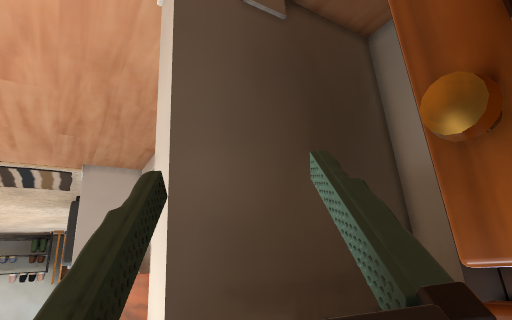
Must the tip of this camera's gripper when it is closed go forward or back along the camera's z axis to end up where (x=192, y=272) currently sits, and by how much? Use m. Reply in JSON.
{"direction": "forward", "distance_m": 0.304}

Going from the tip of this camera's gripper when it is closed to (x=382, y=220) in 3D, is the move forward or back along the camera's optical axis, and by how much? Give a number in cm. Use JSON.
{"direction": "back", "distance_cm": 6.6}

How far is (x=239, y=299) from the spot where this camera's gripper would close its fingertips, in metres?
0.40

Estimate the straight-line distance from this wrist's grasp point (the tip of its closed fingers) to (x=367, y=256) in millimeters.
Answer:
88

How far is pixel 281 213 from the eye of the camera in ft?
1.97

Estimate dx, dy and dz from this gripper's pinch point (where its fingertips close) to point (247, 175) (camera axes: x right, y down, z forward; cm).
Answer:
(-0.6, 2.2, 41.8)

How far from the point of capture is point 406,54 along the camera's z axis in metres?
0.17

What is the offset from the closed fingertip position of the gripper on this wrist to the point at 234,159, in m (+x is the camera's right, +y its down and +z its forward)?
(-0.031, -0.009, 0.414)

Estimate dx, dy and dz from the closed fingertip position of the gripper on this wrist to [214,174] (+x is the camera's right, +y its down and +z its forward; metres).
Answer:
(-0.065, 0.018, 0.380)

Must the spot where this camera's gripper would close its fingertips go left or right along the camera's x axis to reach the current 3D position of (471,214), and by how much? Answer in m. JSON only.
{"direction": "right", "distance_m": 0.104}

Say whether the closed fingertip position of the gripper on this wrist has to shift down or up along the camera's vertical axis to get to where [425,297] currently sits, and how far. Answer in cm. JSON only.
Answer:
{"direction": "down", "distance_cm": 2.5}

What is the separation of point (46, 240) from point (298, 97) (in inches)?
205.91

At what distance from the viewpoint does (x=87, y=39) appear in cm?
94.2

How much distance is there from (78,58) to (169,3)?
54.6cm

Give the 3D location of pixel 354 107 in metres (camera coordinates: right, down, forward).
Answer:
(0.279, -0.149, 0.853)

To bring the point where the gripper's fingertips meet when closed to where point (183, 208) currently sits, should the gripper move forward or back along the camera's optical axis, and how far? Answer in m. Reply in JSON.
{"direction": "forward", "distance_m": 0.330}

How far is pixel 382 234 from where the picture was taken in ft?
0.31

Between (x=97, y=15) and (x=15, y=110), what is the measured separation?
0.76 m

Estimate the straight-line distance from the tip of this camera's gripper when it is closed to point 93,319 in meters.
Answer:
0.10

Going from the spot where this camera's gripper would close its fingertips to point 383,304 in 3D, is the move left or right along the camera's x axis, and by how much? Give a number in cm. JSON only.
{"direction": "right", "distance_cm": 4.7}
